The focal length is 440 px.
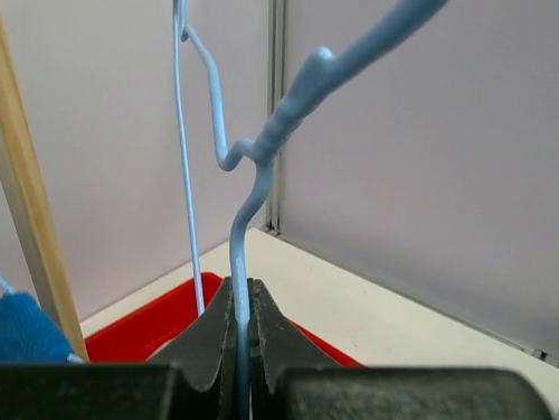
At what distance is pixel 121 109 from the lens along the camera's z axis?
0.713 m

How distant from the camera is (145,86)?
0.736 metres

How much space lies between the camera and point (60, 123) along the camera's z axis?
0.641 meters

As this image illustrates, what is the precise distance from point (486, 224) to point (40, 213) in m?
0.739

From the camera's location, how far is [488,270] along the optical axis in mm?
830

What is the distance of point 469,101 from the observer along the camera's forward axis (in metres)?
0.757

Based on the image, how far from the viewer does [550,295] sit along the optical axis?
30.56 inches

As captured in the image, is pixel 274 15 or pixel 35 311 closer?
pixel 35 311

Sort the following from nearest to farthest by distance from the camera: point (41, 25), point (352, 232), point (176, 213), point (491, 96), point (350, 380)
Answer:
point (350, 380), point (41, 25), point (491, 96), point (176, 213), point (352, 232)

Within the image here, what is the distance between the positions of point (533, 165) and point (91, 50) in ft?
2.341

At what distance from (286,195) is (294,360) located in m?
1.019

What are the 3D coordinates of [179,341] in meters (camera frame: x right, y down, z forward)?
(-0.021, 0.028, 0.089)

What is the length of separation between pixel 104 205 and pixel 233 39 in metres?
0.401

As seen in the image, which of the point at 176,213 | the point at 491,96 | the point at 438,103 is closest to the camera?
the point at 491,96

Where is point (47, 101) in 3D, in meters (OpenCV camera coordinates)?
(-0.335, -0.157, 0.616)

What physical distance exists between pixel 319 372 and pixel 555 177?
80.7 centimetres

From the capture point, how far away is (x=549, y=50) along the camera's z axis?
0.664m

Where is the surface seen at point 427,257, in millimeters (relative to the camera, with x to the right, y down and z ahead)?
(301, 97, 903)

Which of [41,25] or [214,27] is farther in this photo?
[214,27]

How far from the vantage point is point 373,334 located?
2.574ft

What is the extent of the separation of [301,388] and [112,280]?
2.789 ft

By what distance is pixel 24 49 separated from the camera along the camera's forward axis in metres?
0.571
